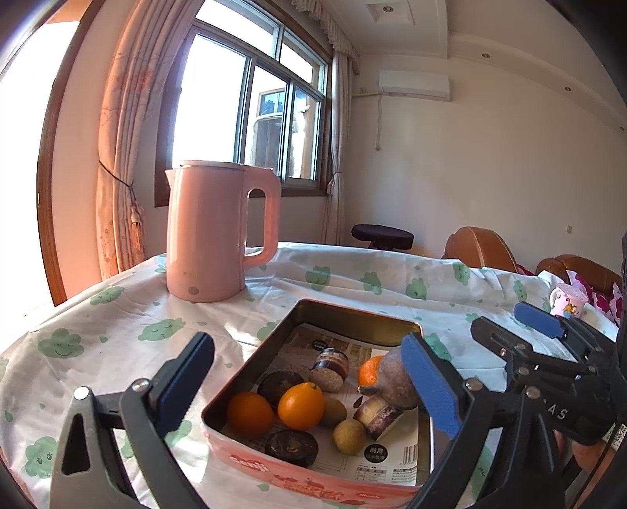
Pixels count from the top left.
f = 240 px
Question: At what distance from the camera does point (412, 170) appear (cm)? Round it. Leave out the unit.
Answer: 220

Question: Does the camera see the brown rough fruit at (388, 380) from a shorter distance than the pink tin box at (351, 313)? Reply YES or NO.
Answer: YES

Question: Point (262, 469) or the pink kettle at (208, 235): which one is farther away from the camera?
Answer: pink kettle at (208, 235)

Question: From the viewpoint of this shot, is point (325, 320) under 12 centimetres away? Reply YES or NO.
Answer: NO

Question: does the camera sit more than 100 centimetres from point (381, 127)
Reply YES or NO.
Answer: YES

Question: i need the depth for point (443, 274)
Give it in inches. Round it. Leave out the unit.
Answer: 17

